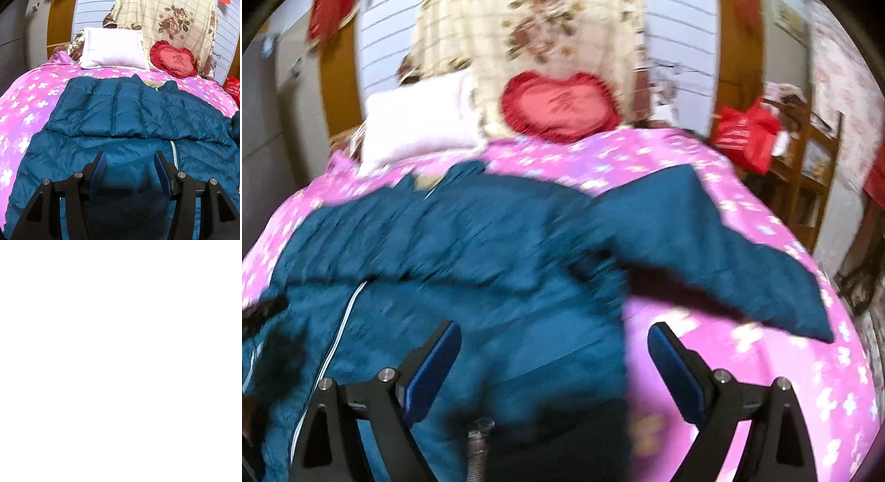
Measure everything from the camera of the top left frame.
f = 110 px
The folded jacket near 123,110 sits 8.7 in from the camera.
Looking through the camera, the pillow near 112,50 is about 22.4 in away.
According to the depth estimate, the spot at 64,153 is 6.1 in from the camera.
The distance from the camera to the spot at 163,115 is 9.0 in.
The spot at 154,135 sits 7.7 in from the camera.
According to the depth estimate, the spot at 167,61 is 29.3 in from the camera.
